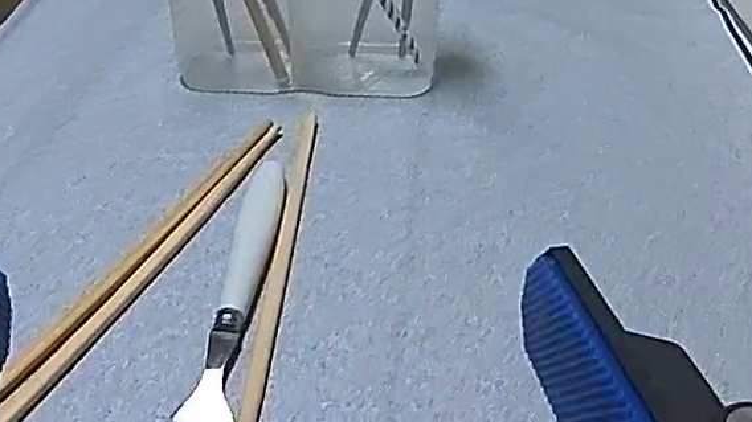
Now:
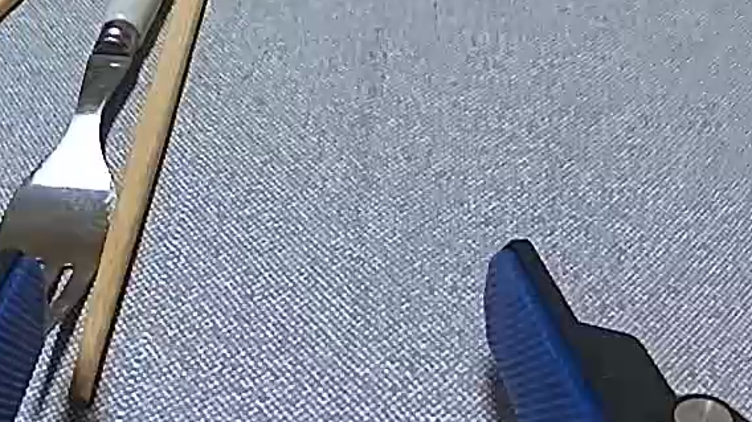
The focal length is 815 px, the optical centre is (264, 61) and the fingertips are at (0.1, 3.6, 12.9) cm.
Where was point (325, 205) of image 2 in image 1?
out of view
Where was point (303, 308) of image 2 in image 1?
out of view
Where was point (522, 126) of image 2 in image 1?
[492, 383]
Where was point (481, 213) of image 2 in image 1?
out of view
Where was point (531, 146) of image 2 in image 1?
[497, 396]
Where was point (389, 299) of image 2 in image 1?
out of view
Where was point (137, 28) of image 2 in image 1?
[240, 312]
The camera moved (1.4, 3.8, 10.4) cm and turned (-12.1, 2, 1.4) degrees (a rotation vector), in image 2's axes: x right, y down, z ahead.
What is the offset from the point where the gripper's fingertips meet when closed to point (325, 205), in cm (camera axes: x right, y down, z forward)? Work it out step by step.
Match in image 1: out of view, so can't triangulate
Depth ≈ 16.3 cm
Right of the camera = (x - centre x) · depth / focal length = (325 - 264) · 16.3 / 815 = 1.2 cm
Down from the camera = (y - centre y) · depth / focal length = (205 - 61) · 16.3 / 815 = 2.9 cm
From the fingertips = (right, down, depth) - fingertips = (1.2, 2.9, 16.3) - (0.1, 3.6, 12.9) = (1.1, -0.7, 3.4) cm
Would the fingertips close on that exact spot? no
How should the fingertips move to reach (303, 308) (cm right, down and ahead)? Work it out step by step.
Match in image 1: out of view, so can't triangulate
Depth ≈ 14.5 cm
Right of the camera ≈ 0.7 cm
Down from the camera ≈ 4.6 cm
From the fingertips = (right, down, depth) - fingertips = (0.7, 4.6, 14.5) - (0.1, 3.6, 12.9) = (0.6, 1.0, 1.6) cm
Would the fingertips close on that exact spot? maybe
